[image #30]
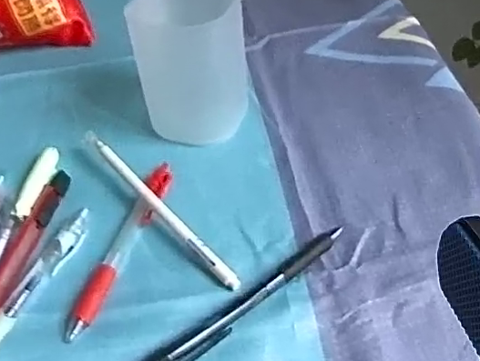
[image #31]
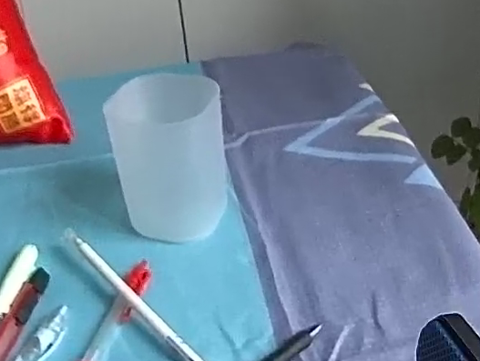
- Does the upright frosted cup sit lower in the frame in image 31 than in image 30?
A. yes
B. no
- A. yes
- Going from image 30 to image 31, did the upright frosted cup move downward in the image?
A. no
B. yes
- B. yes
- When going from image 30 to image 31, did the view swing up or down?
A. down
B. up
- B. up
